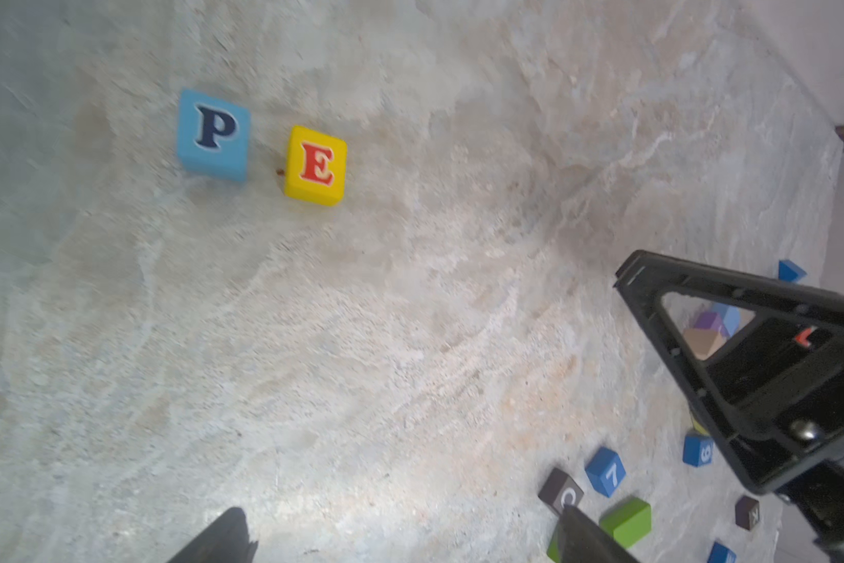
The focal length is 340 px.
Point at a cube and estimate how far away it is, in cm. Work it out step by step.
Position in the image: (605, 470)
Edges: (593, 487), (617, 455)
Span in the image = √((617 − 593)² + (487 − 455)²) = 40 px
Actual span ≈ 3.5 cm
Distance = focal length × actual span / span in the image = 340 × 3.5 / 40 = 29.8 cm
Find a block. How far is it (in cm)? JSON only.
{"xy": [213, 122], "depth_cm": 15.5}
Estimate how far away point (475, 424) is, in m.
0.257
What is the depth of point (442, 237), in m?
0.232
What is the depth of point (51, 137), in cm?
14.4
